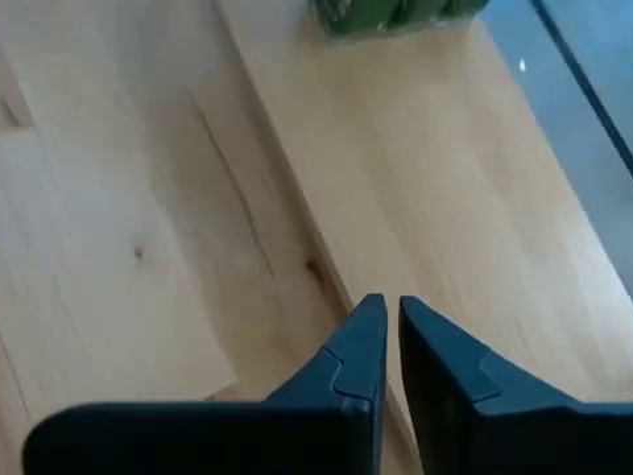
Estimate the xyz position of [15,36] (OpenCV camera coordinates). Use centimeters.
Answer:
(-17.9, -12.0, 27.1)

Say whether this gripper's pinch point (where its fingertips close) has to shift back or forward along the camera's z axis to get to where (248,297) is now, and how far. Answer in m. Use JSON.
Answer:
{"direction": "forward", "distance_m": 0.154}

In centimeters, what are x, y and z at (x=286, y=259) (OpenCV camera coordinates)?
(-1.8, 1.4, 27.5)

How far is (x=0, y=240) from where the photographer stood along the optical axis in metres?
0.237

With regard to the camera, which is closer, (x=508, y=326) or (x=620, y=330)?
(x=508, y=326)

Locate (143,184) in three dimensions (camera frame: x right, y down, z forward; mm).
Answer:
(-103, -32, 265)

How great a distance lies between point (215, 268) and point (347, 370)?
205 mm

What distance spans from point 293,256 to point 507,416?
233 mm

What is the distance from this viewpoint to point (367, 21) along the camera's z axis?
266 mm

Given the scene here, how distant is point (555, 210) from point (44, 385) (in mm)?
326

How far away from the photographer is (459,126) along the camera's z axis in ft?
0.947

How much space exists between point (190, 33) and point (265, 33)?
69 mm

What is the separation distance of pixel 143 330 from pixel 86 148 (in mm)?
113

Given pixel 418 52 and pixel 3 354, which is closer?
pixel 3 354

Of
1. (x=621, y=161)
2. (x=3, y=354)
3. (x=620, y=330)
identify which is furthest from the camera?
(x=621, y=161)

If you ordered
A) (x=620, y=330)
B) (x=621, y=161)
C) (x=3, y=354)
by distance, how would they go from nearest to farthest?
(x=3, y=354) → (x=620, y=330) → (x=621, y=161)

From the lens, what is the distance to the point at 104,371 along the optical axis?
0.231m

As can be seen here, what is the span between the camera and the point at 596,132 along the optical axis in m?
1.650

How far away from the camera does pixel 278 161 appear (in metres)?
0.294

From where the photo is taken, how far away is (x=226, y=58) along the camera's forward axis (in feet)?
1.006

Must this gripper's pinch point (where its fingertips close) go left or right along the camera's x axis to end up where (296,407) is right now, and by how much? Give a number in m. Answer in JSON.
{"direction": "left", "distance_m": 0.022}

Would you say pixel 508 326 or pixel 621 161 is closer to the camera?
pixel 508 326

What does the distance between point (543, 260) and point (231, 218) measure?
0.207 metres

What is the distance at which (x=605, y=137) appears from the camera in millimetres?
1662

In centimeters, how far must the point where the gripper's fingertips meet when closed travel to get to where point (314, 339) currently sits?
16.4

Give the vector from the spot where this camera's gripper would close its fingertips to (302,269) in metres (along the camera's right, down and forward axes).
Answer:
(-0.029, 0.001, 0.168)

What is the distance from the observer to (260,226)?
0.277 m
